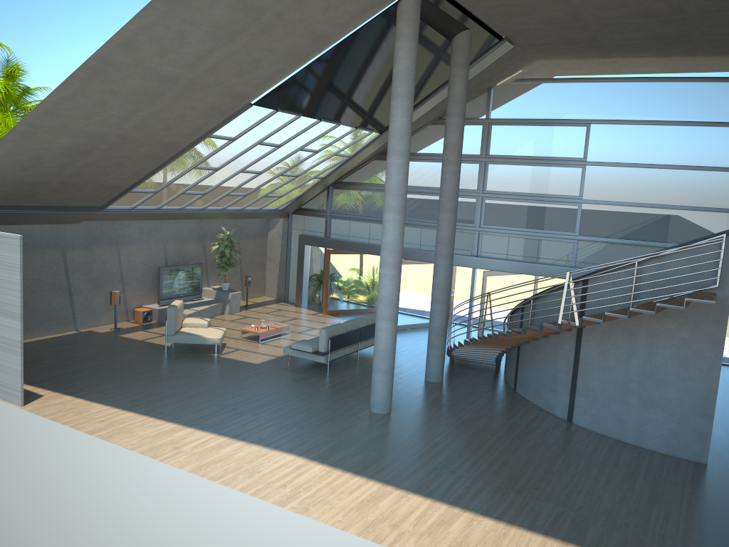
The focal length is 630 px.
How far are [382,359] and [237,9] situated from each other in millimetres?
5880

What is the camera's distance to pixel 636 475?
29.8 ft

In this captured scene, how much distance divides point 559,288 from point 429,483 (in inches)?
179

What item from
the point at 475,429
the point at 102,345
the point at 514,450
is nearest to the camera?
the point at 514,450

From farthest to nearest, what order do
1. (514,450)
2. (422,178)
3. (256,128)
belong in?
(422,178) → (256,128) → (514,450)

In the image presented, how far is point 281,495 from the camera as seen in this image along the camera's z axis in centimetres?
782

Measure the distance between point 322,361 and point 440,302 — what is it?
272 cm

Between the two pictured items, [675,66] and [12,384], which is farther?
[675,66]

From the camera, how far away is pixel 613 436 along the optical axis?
10432 mm

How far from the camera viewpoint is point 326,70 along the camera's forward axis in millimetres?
11441

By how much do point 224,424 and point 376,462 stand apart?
8.54 ft

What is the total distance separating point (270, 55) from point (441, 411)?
6.73m

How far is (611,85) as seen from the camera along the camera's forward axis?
47.9 ft

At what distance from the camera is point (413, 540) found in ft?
23.0

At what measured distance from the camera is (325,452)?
9161 millimetres

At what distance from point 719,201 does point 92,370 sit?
1372cm

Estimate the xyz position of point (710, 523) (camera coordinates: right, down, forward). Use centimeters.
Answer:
(429, 309, 783)

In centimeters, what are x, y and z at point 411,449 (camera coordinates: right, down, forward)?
(70, 264, 946)

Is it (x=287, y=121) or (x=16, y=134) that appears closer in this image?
(x=16, y=134)

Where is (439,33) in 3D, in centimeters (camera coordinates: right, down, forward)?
(139, -444, 1168)

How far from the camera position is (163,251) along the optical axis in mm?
17200

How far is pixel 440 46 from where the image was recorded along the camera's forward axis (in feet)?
40.2

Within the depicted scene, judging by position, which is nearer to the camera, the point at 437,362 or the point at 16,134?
the point at 16,134
